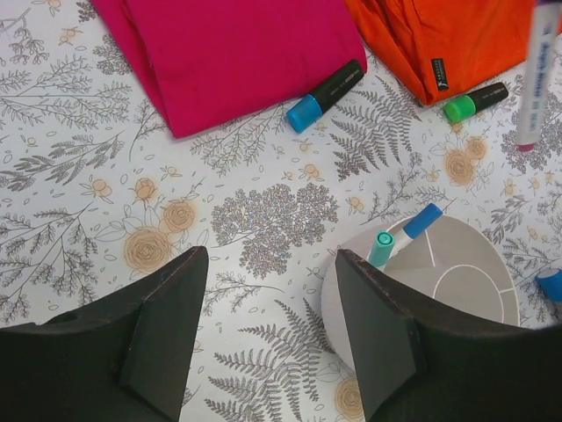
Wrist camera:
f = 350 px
[request] The teal-capped marker near x=381, y=248 never gets reached by a sideways scan starting at the image centre if the scan goes which way, right or left?
[reply] Left
[request] If the robot shifts sideways to the camera's left, does it go toward or away from the teal-capped marker near x=381, y=248?
[reply] Away from
[request] Would someone who claims the blue-capped marker near x=421, y=220 lies left of the image centre be mistaken?
[reply] Yes
